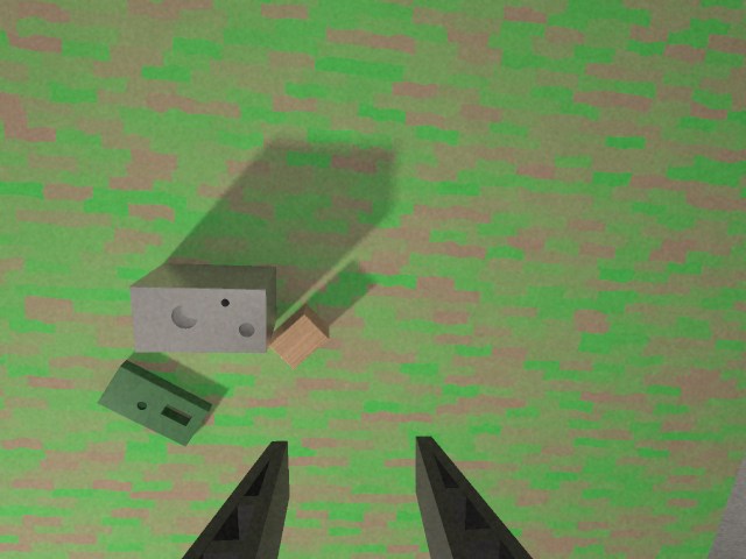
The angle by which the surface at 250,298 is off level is 0°.
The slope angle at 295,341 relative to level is 0°.
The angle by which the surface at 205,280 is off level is 90°.
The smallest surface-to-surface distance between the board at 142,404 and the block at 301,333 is 9.1 cm.
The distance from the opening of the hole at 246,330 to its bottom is 0.7 cm.
